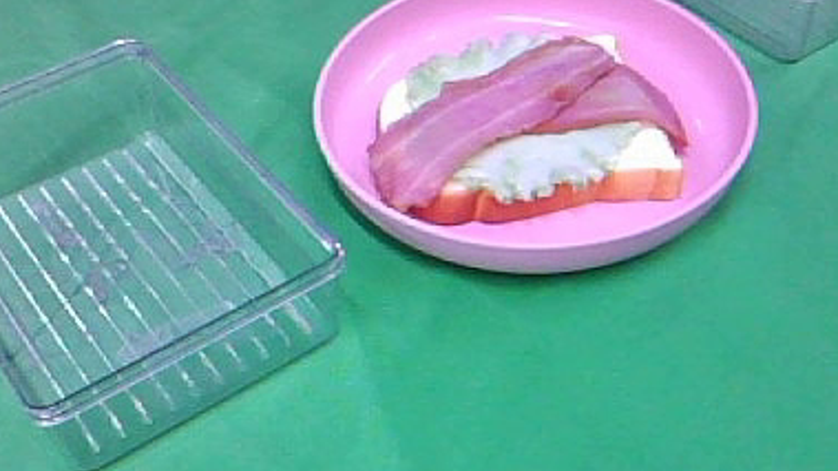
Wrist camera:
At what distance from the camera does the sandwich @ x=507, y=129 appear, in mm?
The camera is 509 mm from the sandwich @ x=507, y=129.
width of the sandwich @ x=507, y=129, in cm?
14.4 cm or so.
